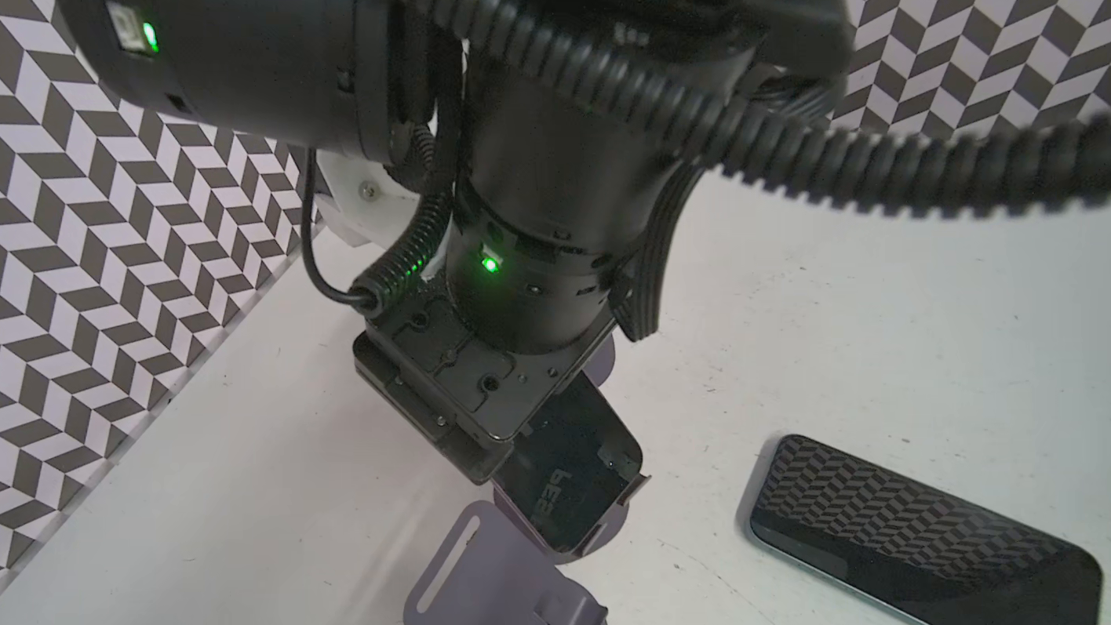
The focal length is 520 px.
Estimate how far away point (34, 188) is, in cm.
38.1
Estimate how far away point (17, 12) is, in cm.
34.8
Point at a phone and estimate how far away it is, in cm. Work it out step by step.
Pixel: (991, 581)
Edges: (911, 618), (961, 499)
Size in pixels = √((961 − 911)² + (618 − 499)²) = 129 px
Physical size ≈ 6.8 cm
Distance = focal length × physical size / size in pixels = 520 × 6.8 / 129 = 27.4 cm
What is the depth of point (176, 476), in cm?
42.2
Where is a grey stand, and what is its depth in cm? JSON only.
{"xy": [510, 620], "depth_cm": 22.9}
